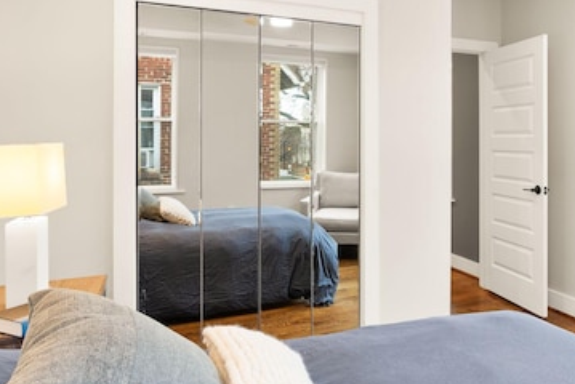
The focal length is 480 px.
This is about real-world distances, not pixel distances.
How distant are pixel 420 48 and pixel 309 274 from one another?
1577 millimetres

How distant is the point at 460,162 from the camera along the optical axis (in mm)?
4838

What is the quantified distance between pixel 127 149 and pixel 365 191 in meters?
1.33

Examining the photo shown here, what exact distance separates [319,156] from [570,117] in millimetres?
2036

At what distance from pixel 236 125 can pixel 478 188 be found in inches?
114

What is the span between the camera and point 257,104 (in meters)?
2.73

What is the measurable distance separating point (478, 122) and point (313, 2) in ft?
8.49

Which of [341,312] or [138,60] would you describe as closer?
[138,60]

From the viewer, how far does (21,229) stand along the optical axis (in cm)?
181

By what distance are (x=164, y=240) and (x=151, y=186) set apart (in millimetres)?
292

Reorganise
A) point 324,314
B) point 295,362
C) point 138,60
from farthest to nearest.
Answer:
point 324,314, point 138,60, point 295,362

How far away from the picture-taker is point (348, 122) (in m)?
2.89

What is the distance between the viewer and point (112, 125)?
2.52m

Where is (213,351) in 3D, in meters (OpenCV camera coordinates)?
(-0.17, 0.39, 1.30)

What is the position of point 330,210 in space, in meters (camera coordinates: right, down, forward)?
(0.27, 0.11, 2.94)

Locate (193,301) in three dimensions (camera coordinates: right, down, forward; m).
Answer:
(-0.47, 0.56, 2.76)

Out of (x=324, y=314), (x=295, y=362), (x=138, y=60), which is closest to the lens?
(x=295, y=362)

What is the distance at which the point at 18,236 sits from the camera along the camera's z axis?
1805 mm

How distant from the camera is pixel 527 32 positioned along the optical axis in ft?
12.0

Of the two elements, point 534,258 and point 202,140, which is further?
point 534,258

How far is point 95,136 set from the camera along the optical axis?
8.27ft

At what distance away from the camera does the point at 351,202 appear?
9.68ft

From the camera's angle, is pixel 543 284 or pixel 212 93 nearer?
pixel 212 93
